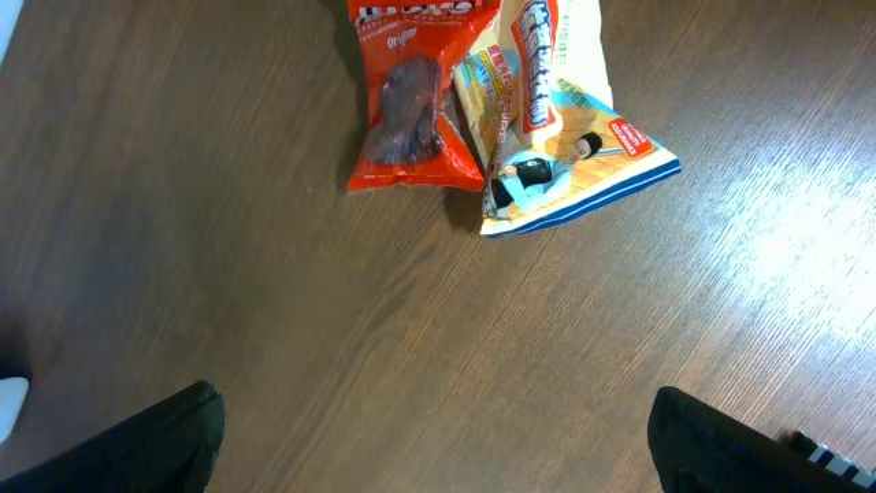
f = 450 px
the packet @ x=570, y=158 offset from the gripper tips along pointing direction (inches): 8.6
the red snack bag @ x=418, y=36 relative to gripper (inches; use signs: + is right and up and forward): -0.5, 3.0, 9.8
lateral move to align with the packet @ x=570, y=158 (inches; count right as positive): 3.5
